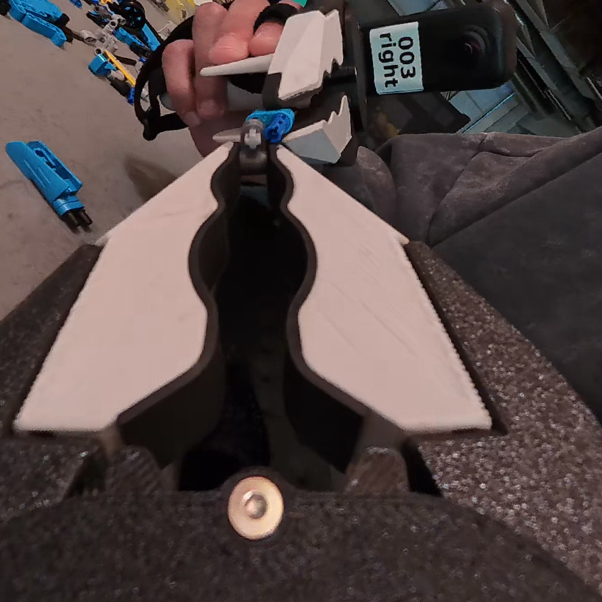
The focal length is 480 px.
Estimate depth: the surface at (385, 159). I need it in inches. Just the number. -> 19.3
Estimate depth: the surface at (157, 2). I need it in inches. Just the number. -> 25.5
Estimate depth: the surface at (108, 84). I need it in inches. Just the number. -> 14.1
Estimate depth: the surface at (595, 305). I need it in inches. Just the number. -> 12.7
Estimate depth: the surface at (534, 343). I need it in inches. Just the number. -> 13.2
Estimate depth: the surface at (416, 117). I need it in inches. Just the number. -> 58.3
